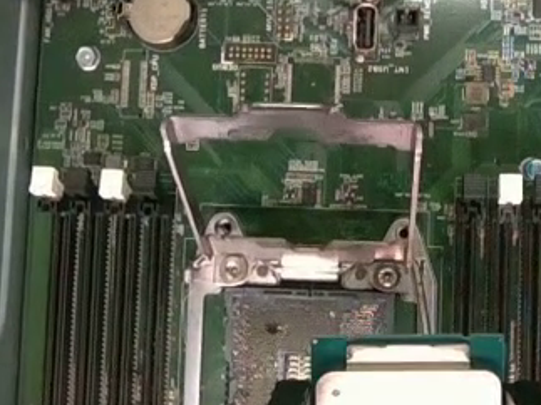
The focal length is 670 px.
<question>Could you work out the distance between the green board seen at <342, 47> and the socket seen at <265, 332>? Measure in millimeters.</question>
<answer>91 mm.</answer>
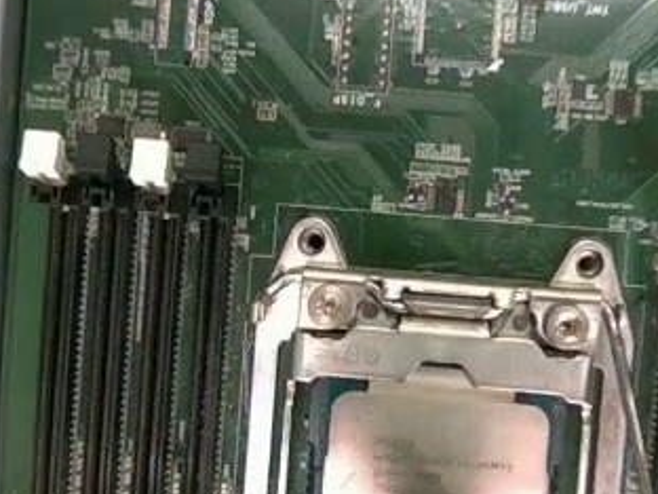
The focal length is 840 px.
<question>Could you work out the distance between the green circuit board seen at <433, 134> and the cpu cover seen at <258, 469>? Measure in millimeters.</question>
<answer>76 mm.</answer>
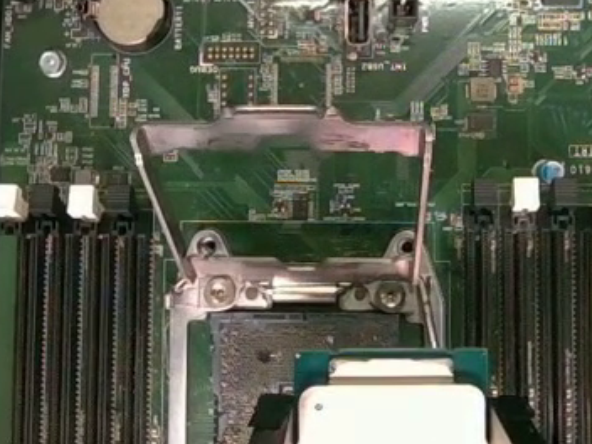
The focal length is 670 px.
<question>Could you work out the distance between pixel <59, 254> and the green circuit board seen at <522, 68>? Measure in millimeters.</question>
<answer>140 mm.</answer>
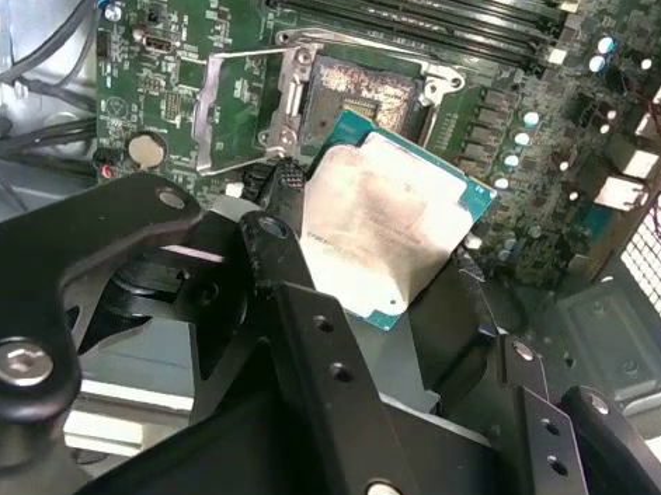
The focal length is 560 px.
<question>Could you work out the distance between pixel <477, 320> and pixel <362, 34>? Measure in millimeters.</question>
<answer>206 mm.</answer>
